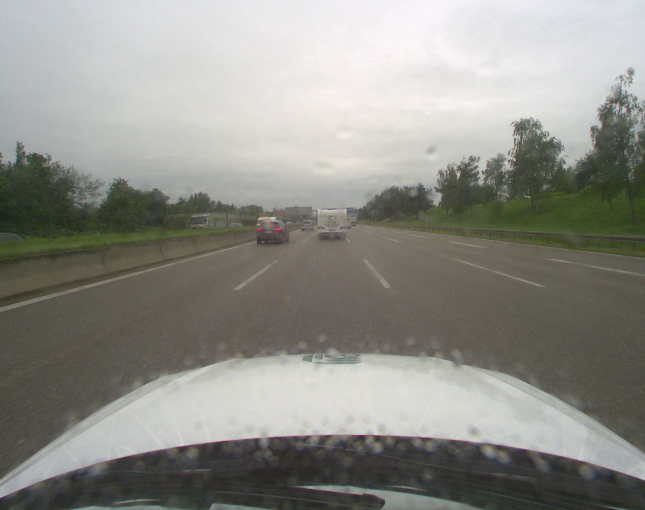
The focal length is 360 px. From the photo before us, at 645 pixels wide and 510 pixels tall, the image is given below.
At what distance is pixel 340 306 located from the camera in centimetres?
660

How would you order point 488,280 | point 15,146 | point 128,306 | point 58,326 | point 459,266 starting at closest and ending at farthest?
1. point 58,326
2. point 128,306
3. point 488,280
4. point 459,266
5. point 15,146

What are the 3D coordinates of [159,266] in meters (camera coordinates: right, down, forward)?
(-5.67, 0.37, 12.59)

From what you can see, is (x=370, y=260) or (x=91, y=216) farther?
(x=91, y=216)

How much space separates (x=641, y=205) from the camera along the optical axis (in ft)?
100

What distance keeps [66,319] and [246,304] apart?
2820mm

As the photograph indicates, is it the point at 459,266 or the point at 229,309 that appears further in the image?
the point at 459,266

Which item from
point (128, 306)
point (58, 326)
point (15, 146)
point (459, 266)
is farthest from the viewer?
point (15, 146)

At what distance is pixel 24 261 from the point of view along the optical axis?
26.0ft

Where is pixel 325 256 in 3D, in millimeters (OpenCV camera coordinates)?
(139, 15, 15669)

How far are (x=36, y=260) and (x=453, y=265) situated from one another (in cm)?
1158

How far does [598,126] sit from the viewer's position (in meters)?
26.4

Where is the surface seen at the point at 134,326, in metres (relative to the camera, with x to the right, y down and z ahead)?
(-2.78, 1.03, 5.47)

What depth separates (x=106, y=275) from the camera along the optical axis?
10411 mm

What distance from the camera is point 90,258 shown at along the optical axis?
33.0ft

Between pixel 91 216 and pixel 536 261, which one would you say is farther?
pixel 91 216

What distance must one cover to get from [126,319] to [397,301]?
4.69m

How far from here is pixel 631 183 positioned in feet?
89.6

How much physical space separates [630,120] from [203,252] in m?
34.0

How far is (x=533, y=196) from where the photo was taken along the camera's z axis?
4736 centimetres

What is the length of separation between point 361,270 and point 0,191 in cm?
4692

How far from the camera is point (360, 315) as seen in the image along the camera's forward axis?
234 inches

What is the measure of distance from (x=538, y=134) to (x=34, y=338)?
51638 mm
